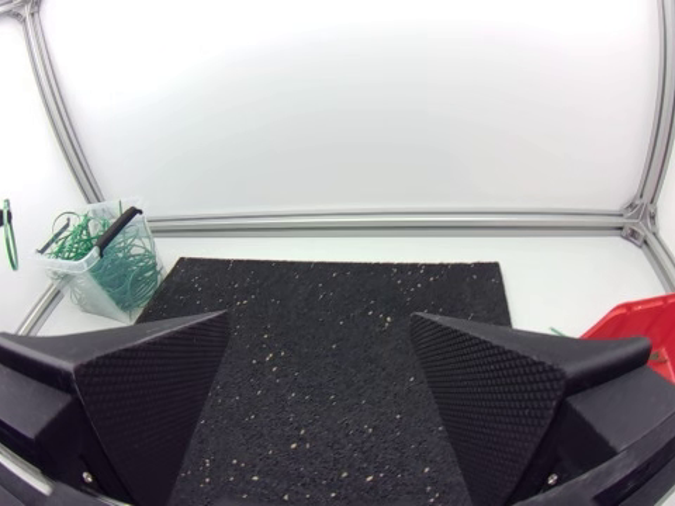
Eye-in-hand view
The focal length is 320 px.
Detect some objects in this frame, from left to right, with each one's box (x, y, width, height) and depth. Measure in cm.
1. clear plastic bin: [35, 198, 130, 125], 46.4 cm
2. black speckled rubber mat: [139, 259, 371, 246], 34.6 cm

